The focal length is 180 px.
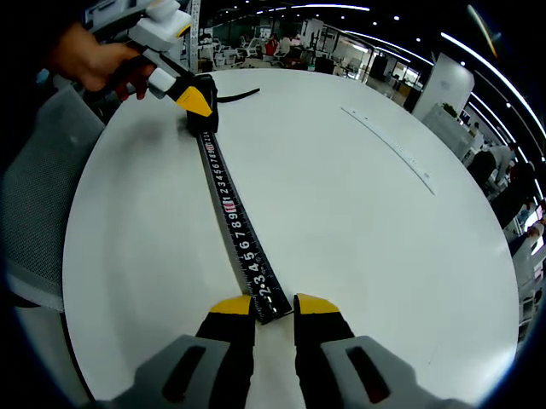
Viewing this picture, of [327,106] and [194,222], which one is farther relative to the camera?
[327,106]

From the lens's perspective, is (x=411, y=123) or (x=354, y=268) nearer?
(x=354, y=268)

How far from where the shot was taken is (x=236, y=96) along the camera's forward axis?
0.32 m

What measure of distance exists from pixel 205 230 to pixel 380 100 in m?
0.84

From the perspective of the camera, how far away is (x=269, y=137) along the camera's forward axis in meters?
0.25

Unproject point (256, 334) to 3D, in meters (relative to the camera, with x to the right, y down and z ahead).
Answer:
(-0.015, 0.091, 0.109)

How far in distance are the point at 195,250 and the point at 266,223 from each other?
6.8 centimetres

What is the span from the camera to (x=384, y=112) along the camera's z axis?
47.7 cm

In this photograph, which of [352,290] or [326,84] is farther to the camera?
[326,84]

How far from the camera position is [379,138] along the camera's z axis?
0.32 metres

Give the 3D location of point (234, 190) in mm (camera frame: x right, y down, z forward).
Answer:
(-41, -19, 168)

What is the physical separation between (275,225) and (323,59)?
208.47 inches

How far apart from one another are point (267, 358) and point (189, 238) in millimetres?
118

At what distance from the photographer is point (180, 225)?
14.9cm

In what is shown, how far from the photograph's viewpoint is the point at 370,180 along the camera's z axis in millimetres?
228

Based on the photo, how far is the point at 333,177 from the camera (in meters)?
0.22

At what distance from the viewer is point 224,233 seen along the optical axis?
0.501 ft
